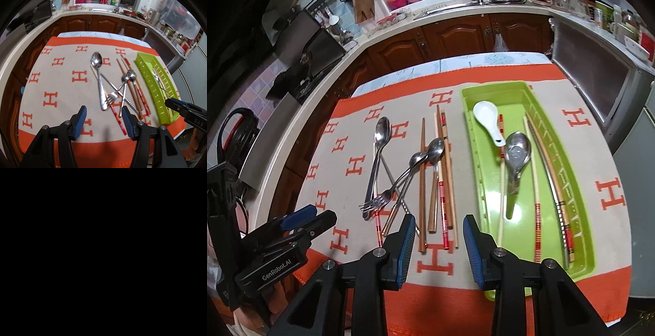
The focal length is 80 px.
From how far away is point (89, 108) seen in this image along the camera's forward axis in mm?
193

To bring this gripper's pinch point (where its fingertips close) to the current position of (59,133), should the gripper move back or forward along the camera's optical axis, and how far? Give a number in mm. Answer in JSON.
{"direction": "back", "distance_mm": 74}

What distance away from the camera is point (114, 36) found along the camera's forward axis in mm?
434

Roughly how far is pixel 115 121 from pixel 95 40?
370 mm

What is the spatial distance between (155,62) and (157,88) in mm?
176

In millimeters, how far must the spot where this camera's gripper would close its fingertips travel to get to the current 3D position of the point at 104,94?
87

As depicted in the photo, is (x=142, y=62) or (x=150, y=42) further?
(x=150, y=42)

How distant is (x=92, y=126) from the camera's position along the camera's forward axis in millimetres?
172

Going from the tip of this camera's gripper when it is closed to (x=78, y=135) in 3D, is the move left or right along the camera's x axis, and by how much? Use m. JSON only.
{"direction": "left", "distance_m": 0.026}

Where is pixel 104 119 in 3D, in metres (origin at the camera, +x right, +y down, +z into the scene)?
(0.004, 0.079, 0.185)

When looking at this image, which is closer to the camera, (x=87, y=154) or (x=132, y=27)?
(x=87, y=154)

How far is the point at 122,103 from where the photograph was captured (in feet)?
0.698

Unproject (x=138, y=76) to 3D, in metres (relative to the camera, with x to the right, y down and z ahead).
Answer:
(0.134, -0.041, 0.275)

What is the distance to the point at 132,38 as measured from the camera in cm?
47.7

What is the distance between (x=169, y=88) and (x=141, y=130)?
0.308 m

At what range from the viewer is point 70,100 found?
0.639 ft

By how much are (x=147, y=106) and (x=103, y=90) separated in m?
0.149

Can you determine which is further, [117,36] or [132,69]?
[117,36]

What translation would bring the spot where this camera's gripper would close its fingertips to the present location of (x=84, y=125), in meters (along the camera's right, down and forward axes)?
(-0.044, 0.055, 0.039)

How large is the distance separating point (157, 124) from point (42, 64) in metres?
0.462

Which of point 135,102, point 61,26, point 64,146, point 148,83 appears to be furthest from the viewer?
point 61,26

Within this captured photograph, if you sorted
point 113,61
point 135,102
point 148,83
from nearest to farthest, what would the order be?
point 135,102 → point 148,83 → point 113,61

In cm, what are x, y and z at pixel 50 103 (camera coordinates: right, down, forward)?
(-14.3, 4.4, 17.8)

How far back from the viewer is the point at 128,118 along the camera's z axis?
87 mm

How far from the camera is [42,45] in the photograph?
0.379 m

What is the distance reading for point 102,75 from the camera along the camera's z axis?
0.250 meters

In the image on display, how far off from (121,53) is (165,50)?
66.6 cm
